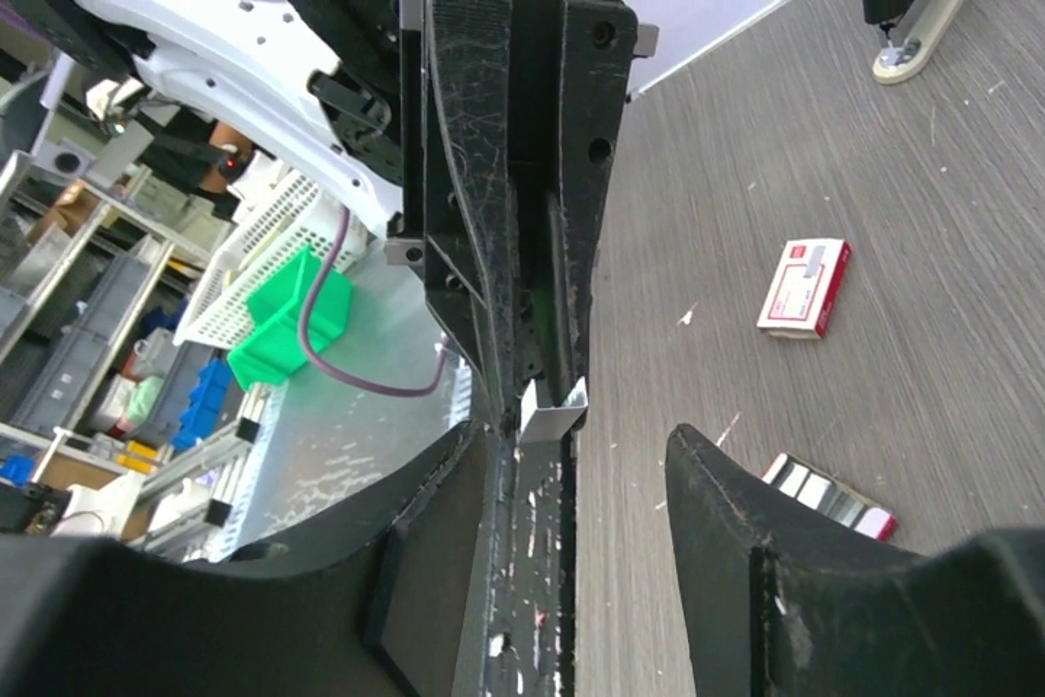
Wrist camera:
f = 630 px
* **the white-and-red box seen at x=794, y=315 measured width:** 42 millimeters
